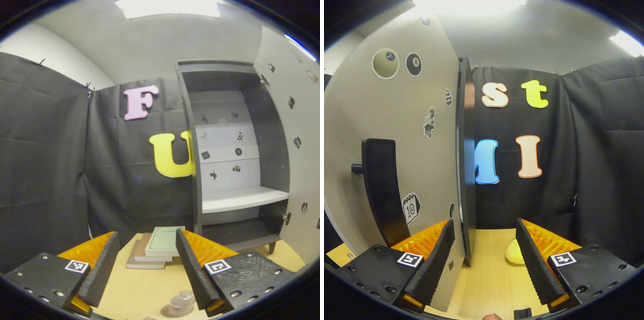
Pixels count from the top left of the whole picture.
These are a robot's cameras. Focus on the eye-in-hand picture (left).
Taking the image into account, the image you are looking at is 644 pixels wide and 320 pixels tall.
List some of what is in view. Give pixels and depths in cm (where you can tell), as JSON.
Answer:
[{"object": "light wooden table", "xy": [144, 289]}, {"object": "white shelf", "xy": [244, 198], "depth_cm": 46.5}, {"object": "clear bottle", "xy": [182, 302]}, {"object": "pale green book", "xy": [164, 241], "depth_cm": 57.4}, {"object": "tall dark grey cabinet", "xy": [194, 146], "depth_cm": 42.6}]

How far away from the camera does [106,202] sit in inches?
37.98

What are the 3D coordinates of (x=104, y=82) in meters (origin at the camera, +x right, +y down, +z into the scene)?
(-1.030, -1.727, 2.230)

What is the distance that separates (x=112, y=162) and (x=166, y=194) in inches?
18.21

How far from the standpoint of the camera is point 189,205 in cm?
84.7

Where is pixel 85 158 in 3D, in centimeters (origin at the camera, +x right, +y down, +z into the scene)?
(-58.5, -1.1, 101.0)

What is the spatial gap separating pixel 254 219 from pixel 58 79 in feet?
5.680

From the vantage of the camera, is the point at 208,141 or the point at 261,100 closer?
the point at 261,100

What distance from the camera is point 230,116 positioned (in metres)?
0.707

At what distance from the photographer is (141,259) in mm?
485

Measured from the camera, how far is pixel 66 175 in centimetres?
82.1

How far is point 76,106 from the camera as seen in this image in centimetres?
99.5

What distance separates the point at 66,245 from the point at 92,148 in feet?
2.783

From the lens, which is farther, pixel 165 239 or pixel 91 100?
pixel 91 100

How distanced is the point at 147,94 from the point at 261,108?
84.6 centimetres

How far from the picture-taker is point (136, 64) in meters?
2.079

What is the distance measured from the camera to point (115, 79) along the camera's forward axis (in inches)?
100.66

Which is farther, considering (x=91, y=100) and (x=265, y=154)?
(x=91, y=100)
